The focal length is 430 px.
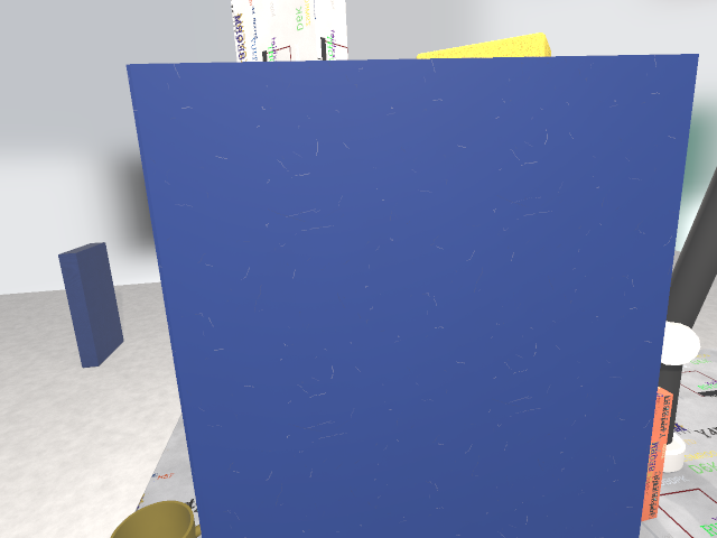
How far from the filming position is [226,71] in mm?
228

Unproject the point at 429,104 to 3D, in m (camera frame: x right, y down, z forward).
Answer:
(0.041, -0.095, 0.247)

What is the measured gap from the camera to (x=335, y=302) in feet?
0.870

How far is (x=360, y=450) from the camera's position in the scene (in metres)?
0.291

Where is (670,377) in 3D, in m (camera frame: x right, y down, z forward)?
(0.416, 0.144, 0.569)

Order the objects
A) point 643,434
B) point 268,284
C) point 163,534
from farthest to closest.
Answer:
point 163,534 → point 643,434 → point 268,284

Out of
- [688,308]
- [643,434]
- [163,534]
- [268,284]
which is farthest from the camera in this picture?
[688,308]

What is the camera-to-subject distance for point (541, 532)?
1.082 ft

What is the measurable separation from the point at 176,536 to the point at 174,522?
18 millimetres

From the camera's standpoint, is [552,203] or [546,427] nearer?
[552,203]

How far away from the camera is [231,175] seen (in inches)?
9.45

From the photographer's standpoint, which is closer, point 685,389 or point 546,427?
point 546,427

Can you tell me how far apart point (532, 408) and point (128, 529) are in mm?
423

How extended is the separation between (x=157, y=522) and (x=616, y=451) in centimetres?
45.8

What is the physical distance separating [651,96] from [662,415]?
38.4 cm

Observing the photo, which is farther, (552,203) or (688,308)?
(688,308)

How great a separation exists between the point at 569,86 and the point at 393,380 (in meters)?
0.212

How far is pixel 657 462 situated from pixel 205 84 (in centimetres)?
60.0

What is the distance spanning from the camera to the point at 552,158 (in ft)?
0.867

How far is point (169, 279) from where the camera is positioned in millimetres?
248

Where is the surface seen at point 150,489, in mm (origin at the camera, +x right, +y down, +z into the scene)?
(-296, 313, 607)

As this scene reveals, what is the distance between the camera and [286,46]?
0.336 meters

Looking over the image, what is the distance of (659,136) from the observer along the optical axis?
271 millimetres
